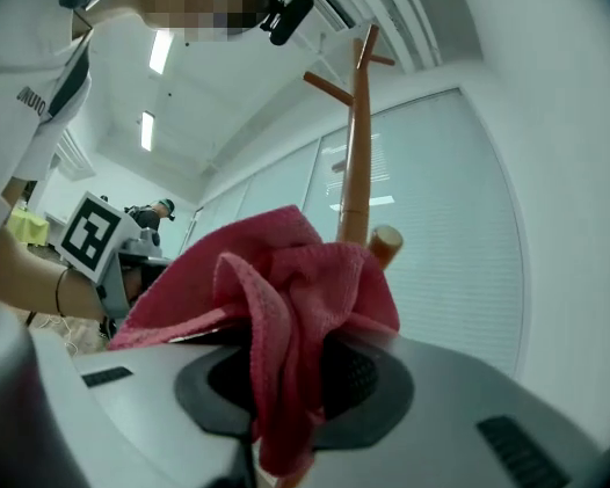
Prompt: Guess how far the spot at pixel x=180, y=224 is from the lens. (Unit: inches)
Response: ~106.3 inches

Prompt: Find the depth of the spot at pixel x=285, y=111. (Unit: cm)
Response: ~161.7 centimetres

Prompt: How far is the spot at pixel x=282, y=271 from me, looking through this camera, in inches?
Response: ~2.8 inches

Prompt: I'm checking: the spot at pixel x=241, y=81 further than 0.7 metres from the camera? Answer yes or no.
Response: Yes

